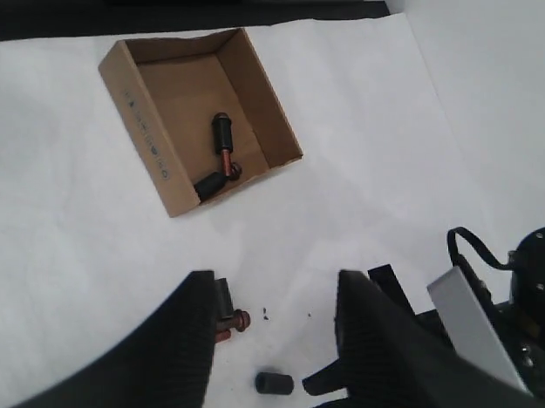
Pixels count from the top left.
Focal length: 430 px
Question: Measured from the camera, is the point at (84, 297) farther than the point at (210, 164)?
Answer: No.

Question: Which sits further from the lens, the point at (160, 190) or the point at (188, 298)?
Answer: Probably the point at (160, 190).

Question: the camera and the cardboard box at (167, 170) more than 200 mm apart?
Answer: Yes.

